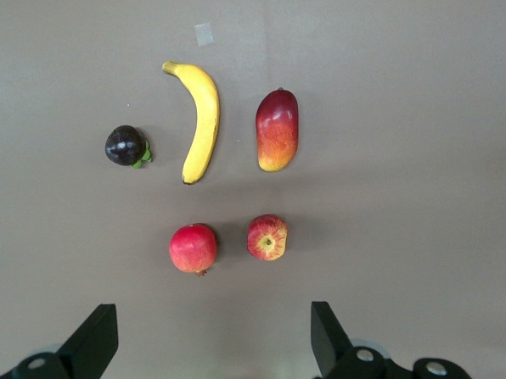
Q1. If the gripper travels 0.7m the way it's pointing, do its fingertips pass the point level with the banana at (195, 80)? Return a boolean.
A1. True

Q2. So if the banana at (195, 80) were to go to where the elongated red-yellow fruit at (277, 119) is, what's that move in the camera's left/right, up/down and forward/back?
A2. Right by 0.117m / down by 0.062m / back by 0.022m.

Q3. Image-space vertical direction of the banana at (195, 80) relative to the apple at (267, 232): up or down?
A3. Up.

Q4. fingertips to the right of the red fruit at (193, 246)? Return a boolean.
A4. True

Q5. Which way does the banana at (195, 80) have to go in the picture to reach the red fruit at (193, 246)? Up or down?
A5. Down.

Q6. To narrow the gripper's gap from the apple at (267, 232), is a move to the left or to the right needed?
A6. Right.

